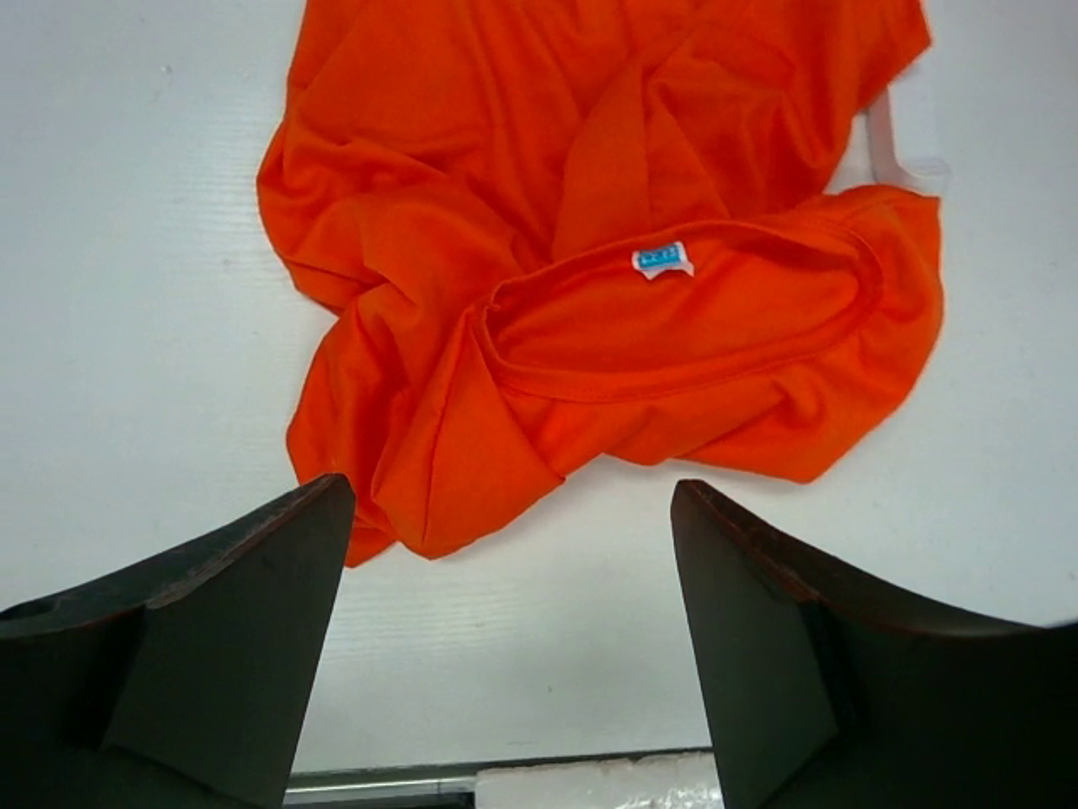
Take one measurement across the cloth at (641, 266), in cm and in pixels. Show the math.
Physical size ≈ 32.7 cm
Endpoints: (297, 284), (938, 251)
Apparent size = √((938 − 297)² + (284 − 251)²) = 642 px
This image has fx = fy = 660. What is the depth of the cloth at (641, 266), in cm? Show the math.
Depth = focal length × physical size ÷ apparent size = 660 × 32.7 ÷ 642 = 33.6 cm
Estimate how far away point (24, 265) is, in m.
0.34
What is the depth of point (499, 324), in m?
0.30
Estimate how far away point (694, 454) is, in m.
0.35
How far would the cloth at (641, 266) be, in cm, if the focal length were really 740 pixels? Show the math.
Depth = focal length × physical size ÷ apparent size = 740 × 32.7 ÷ 642 = 37.7 cm
